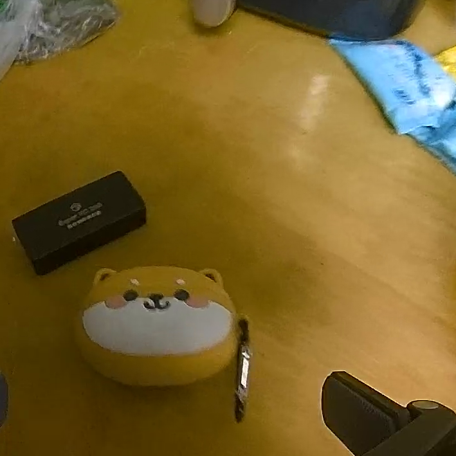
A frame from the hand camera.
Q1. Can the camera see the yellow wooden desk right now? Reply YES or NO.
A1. YES

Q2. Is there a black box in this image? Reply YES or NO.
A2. YES

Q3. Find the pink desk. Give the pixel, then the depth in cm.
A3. pink desk not found

